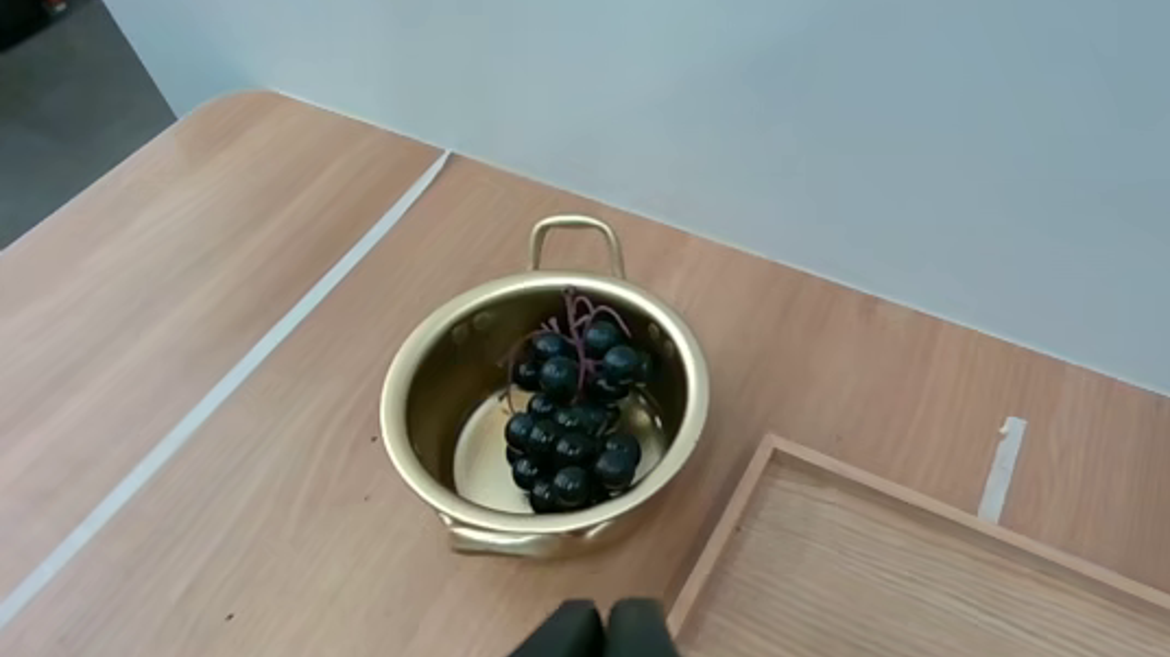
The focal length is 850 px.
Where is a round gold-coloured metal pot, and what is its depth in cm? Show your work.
Pixel: (444, 411)
Edges: (423, 498), (669, 309)
Apparent span = sqrt((669 - 423)**2 + (498 - 309)**2) = 310 px
Physical span ~ 16.1 cm
Distance = focal length * physical span / apparent span = 850 * 16.1 / 310 = 44.1 cm
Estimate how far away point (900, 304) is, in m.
0.564
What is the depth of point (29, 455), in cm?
48.5
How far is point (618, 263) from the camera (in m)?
0.491
